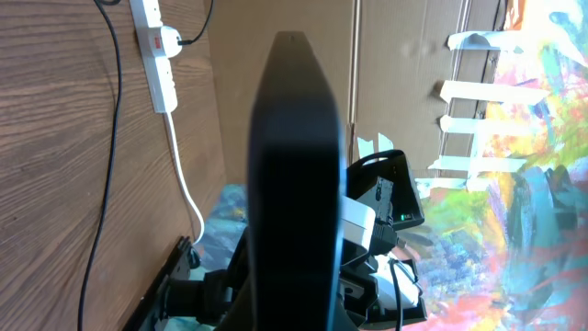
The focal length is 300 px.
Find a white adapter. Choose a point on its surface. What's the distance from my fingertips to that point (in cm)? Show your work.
Where the fingertips would meet: pixel (291, 271), depth ≈ 9.5 cm
White adapter: pixel (158, 36), depth ≈ 49.2 cm
Ahead = object depth - fingertip depth = 49.2 - 9.5 = 39.7 cm
Right of the fingertips ≈ -22.5 cm
Down from the fingertips ≈ -24.9 cm
Total distance = sqrt(ahead^2 + right^2 + down^2) = sqrt(39.7^2 + (-22.5)^2 + (-24.9)^2) = 52.0 cm
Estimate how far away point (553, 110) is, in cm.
94.2
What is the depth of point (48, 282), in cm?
32.7
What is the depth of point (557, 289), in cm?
123.5
